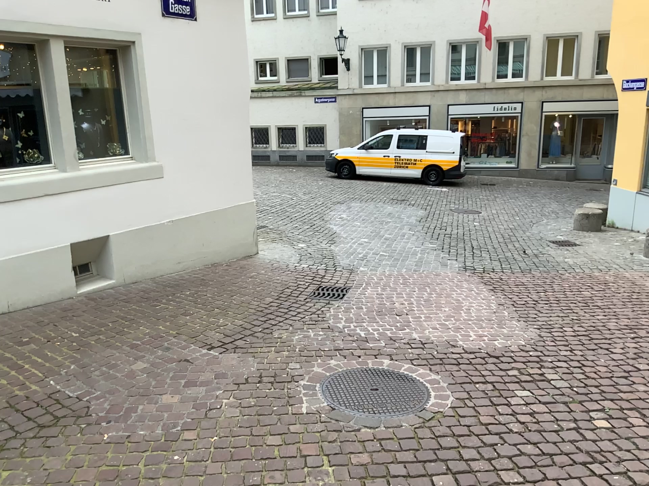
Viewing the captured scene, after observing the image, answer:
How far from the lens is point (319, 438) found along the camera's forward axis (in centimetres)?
291

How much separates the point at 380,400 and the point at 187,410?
1174 mm

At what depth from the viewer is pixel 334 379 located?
12.0 ft

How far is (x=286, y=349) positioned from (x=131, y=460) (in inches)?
65.0

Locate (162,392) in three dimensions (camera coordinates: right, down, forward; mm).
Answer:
(-997, 950, 3428)

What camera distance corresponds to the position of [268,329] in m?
4.59

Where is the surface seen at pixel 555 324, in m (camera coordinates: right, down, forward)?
(2.11, 0.72, 4.81)

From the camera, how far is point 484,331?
4.62 m

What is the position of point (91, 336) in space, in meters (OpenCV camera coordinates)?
(-1.84, 0.76, 4.36)

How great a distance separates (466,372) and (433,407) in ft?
2.09

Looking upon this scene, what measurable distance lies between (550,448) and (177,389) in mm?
2220

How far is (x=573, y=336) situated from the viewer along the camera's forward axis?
4504 mm

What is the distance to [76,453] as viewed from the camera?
8.98 feet

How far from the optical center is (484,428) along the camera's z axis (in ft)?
9.92

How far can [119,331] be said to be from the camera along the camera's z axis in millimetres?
4484

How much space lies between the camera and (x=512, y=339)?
4.45 meters
